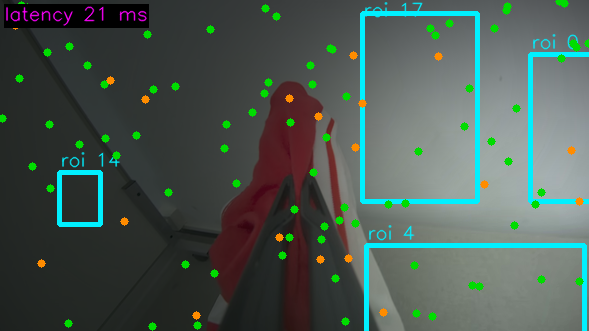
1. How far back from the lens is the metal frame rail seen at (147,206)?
approx. 0.837 metres
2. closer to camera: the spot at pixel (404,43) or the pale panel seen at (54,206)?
the spot at pixel (404,43)
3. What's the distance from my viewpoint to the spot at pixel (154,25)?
approx. 0.483 metres
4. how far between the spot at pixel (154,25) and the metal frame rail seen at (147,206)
approx. 0.634 metres
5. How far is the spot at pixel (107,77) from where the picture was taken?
approx. 0.598 metres
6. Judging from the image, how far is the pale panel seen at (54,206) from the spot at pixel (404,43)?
approx. 0.937 metres
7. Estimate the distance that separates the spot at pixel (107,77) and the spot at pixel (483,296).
approx. 0.966 metres
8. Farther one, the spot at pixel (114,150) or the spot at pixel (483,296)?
the spot at pixel (114,150)
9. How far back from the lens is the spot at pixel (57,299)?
approx. 0.569 metres
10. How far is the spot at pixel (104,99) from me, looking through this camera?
approx. 0.646 metres
